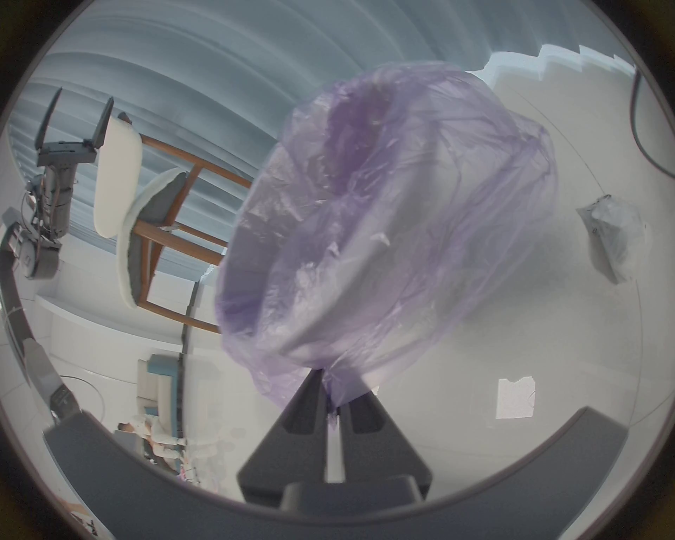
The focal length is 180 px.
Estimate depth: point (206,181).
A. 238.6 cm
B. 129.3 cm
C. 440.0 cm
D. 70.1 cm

D

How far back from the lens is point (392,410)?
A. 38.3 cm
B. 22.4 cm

B

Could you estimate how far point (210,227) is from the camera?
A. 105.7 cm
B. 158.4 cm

A

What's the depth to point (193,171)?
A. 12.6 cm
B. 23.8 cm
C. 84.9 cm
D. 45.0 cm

D

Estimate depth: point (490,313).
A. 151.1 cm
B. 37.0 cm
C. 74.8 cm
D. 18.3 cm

D

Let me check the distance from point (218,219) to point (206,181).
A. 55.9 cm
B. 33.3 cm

B

